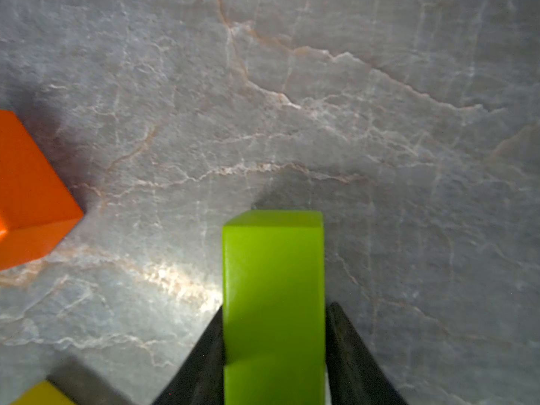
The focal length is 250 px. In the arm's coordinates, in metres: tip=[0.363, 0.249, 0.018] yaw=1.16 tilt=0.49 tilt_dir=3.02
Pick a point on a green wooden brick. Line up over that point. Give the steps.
Green wooden brick: at (266, 352)
Spot straight below the gripper: (277, 321)
Gap right in the image ≈ 0.000 m
Gap up in the image ≈ 0.002 m
Image right, in the arm's axes = (cos(yaw), sin(yaw)) = (cos(1.16), sin(1.16)) = (0.399, 0.917)
Image up, in the arm's axes = (-sin(yaw), cos(yaw)) = (-0.917, 0.399)
Move = gap right · image right + gap up · image up = 0.000 · (0.399, 0.917) + 0.002 · (-0.917, 0.399) = (-0.002, 0.001) m
Target = tip + move = (0.363, 0.249) + (-0.002, 0.001) = (0.361, 0.250) m
Distance to move = √((-0.002)² + 0.001²) = 0.002 m
Lined up before moving (within 0.02 m)? 0.002 < 0.02, so yes
